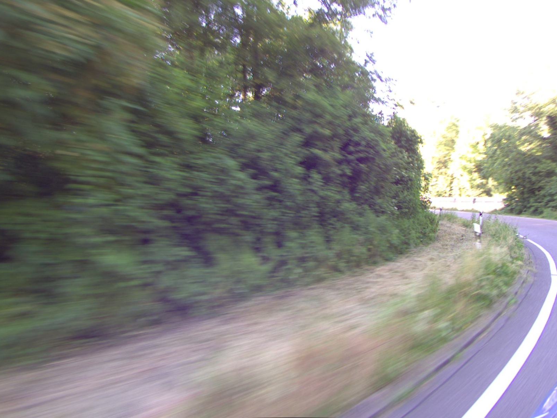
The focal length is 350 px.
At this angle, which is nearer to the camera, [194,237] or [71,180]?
[71,180]

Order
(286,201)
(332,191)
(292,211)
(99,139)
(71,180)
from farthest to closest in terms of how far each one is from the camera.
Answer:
(332,191) > (292,211) > (286,201) > (71,180) > (99,139)

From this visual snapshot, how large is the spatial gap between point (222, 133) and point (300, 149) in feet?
8.27

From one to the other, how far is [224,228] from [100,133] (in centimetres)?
276

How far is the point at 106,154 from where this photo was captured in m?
5.36

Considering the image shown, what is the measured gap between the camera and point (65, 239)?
17.2ft

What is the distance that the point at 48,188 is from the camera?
7932 mm

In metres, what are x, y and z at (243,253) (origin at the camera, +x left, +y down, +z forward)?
(0.69, 0.84, 6.94)

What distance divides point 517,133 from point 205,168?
112 ft

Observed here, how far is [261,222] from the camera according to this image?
7559mm

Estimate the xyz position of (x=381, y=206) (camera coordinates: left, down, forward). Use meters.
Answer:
(-3.62, -0.08, 12.01)

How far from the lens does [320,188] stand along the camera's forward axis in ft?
31.8

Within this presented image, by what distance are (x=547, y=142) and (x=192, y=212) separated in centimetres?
3877

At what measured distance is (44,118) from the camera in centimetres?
537

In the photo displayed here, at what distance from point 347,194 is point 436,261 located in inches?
127

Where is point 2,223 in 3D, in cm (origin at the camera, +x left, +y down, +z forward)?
(366, 18, 478)

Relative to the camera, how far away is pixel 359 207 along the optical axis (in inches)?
448

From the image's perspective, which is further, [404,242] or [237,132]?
[404,242]

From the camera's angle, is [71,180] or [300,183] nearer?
[71,180]

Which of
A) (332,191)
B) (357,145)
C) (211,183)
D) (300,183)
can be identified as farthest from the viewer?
(357,145)

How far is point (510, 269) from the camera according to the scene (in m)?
6.80

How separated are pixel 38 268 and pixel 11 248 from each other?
0.43m

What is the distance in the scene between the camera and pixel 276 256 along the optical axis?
735 centimetres
